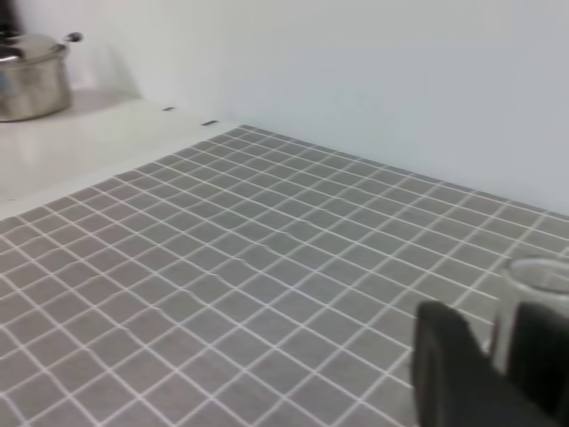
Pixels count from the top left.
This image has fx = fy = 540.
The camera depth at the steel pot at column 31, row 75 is 112.9 cm.
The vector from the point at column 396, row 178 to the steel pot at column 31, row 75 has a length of 80.0 cm.
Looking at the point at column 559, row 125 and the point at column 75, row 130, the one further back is the point at column 75, row 130.
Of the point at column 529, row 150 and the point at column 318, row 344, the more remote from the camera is the point at column 529, row 150.
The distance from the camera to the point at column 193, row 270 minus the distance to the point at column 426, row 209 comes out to -9.6 cm.
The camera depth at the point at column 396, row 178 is 79.1 cm.
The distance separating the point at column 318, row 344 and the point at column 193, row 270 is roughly 18.5 cm.
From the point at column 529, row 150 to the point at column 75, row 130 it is 82.1 cm.
